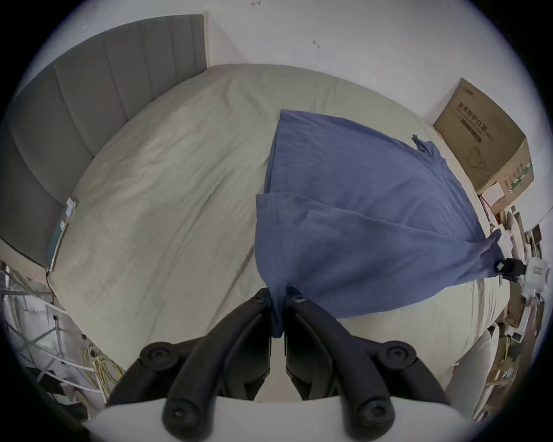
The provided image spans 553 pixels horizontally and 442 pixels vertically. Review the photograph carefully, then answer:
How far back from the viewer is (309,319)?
6.5 cm

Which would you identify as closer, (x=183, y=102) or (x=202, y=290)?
(x=202, y=290)

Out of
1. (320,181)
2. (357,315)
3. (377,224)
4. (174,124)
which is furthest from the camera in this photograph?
(174,124)

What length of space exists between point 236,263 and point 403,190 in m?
0.296

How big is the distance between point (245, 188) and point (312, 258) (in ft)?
0.395

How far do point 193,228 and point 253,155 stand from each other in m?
0.140

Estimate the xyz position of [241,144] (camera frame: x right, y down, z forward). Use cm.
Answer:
(-5.8, -12.8, 24.8)

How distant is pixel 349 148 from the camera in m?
0.272

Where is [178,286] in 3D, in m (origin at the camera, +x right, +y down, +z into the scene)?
(-0.104, 0.069, 0.145)

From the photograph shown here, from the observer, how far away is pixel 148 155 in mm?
226

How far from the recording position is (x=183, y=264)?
15.7 centimetres

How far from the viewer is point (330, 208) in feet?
0.626

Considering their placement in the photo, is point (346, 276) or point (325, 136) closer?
point (346, 276)

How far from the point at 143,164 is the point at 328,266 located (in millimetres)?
330

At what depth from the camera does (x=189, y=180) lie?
0.206m

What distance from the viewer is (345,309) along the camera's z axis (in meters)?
0.148

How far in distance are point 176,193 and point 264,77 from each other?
1.848 feet

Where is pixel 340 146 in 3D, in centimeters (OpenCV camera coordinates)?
(12.0, -14.2, 27.1)

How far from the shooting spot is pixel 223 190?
0.204 m

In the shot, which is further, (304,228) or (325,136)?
(325,136)

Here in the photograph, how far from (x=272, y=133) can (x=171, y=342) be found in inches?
13.34

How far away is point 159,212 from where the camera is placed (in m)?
0.180

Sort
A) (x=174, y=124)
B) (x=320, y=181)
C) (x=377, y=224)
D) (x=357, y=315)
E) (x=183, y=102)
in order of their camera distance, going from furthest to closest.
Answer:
(x=183, y=102), (x=174, y=124), (x=320, y=181), (x=377, y=224), (x=357, y=315)
